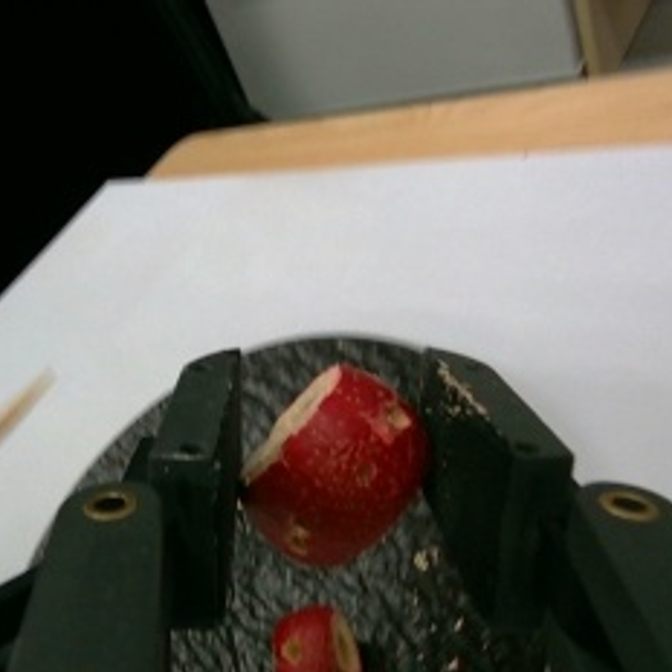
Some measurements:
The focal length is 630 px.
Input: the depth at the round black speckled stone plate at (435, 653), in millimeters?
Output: That's 177mm.
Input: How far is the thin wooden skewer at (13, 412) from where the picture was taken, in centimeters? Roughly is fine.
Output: Estimated at 41cm.
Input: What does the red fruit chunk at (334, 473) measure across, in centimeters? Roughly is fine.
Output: I'd put it at 3cm.
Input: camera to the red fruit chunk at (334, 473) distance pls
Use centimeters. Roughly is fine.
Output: 9cm from the camera.
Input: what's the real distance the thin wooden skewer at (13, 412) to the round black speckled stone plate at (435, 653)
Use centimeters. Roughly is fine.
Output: About 32cm apart.
